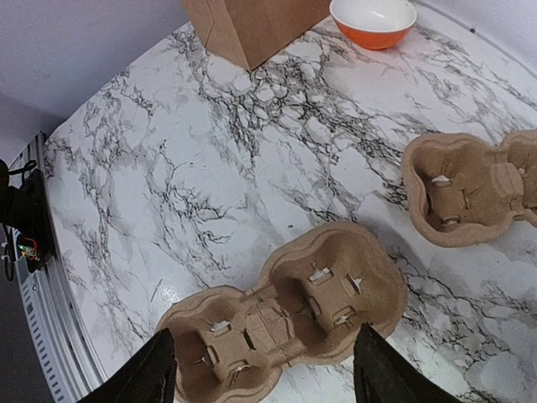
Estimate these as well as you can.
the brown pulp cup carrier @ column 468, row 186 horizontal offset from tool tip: 21 centimeters to the right
